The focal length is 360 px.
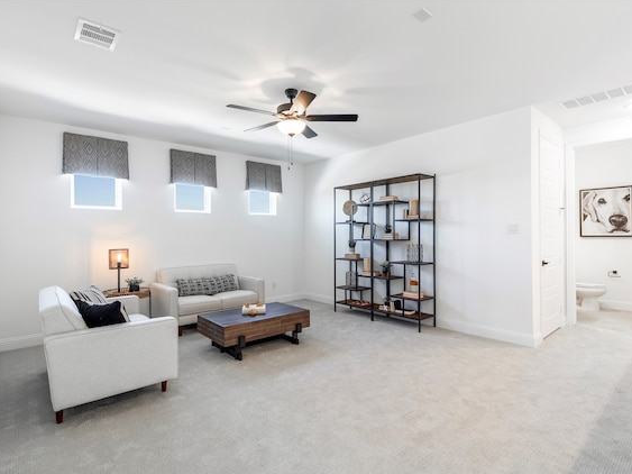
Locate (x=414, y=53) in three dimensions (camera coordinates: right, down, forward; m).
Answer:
(0.78, -1.44, 2.87)

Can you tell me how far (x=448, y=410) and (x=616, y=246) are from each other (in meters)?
5.26

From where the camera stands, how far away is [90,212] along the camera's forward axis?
4823mm

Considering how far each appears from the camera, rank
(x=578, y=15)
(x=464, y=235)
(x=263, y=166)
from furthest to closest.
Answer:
(x=263, y=166)
(x=464, y=235)
(x=578, y=15)

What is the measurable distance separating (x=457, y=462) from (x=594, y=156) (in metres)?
6.18

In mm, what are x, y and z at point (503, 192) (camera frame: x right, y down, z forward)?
(2220, -526, 4325)

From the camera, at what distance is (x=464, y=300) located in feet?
15.4

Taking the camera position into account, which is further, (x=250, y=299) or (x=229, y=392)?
(x=250, y=299)

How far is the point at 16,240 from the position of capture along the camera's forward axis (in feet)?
14.2

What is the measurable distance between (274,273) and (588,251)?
5.47 m

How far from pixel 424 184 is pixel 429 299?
5.24 feet

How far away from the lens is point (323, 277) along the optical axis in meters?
6.78

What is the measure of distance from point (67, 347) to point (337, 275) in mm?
4513

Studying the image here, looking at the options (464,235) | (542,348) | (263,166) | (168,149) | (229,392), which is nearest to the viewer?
(229,392)

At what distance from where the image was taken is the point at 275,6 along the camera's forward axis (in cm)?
228

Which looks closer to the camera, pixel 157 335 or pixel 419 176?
pixel 157 335

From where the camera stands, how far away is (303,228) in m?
7.22

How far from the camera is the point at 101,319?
2.70m

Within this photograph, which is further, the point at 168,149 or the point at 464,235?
the point at 168,149

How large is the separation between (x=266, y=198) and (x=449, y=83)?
409 centimetres

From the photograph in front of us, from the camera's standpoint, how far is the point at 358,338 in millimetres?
4429

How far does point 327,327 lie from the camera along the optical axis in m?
4.94

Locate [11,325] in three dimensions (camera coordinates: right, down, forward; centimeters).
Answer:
(-356, 103, 426)
